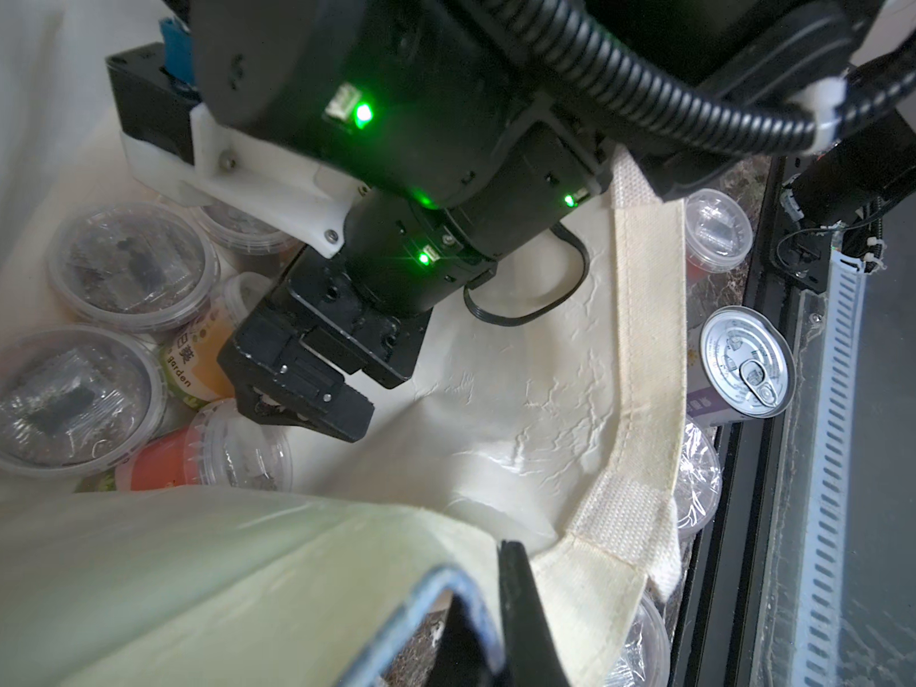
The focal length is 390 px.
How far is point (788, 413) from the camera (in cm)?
35.4
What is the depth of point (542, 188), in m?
0.123
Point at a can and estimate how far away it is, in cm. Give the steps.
Pixel: (741, 368)
Edges: (741, 306), (741, 420)
Apparent size = 420 − 306 = 114 px
Physical size ≈ 7.7 cm
Distance = focal length × physical size / apparent size = 390 × 7.7 / 114 = 26.3 cm
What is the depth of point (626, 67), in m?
0.065
